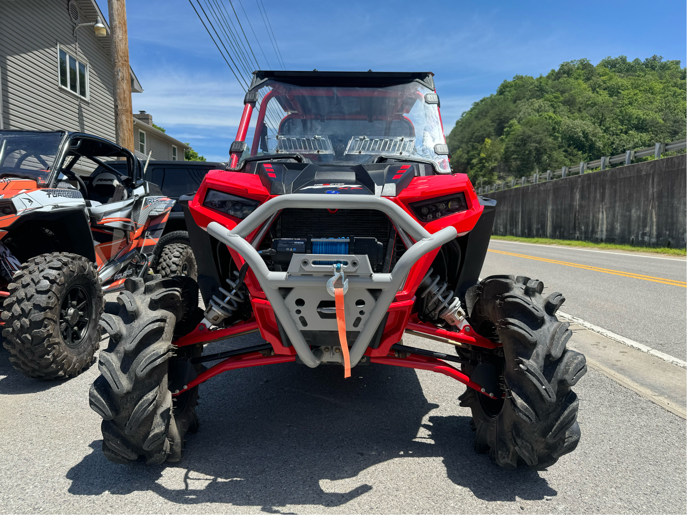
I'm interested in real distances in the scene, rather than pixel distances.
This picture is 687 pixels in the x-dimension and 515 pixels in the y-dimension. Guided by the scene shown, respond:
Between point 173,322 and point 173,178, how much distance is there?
284 inches

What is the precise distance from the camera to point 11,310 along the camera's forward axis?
4.03 meters

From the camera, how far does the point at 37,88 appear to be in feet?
49.9

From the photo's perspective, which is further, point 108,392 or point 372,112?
point 372,112

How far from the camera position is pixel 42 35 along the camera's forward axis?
615 inches

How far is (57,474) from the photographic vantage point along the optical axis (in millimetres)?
2801

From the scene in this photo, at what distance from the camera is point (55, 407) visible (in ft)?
12.5

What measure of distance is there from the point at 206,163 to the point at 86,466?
6.89 meters

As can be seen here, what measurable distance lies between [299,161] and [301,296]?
1.19 meters

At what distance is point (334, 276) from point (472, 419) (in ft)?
4.90

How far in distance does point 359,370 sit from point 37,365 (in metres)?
2.72

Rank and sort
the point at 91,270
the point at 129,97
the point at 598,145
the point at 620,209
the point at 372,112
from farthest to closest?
the point at 598,145
the point at 620,209
the point at 129,97
the point at 91,270
the point at 372,112

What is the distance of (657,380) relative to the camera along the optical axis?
445 cm

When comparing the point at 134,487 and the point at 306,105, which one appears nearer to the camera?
the point at 134,487

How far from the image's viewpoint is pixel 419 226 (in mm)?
2484

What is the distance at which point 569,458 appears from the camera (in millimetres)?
3039

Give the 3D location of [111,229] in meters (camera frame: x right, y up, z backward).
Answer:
(-2.80, 0.33, -6.05)

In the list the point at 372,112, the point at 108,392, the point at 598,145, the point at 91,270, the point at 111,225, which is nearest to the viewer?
the point at 108,392

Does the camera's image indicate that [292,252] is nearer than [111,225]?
Yes

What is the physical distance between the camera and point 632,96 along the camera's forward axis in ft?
251

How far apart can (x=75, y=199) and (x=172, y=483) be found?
3463mm

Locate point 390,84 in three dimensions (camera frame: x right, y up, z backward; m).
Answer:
(0.37, 1.36, -3.96)

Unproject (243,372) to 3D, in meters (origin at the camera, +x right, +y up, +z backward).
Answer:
(-0.93, -1.07, -4.65)
